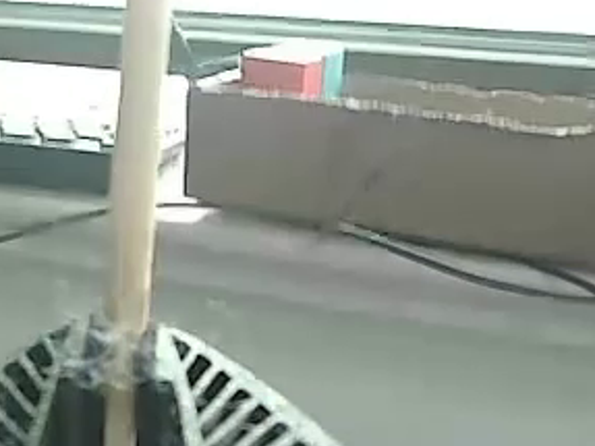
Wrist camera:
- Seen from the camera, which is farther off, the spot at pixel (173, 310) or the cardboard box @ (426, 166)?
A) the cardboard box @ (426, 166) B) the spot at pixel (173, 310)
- B)
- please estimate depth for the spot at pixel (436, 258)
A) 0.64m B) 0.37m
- B)
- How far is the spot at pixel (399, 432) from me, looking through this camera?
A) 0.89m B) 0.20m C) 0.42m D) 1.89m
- C)
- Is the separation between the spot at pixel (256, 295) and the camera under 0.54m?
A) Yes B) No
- A)
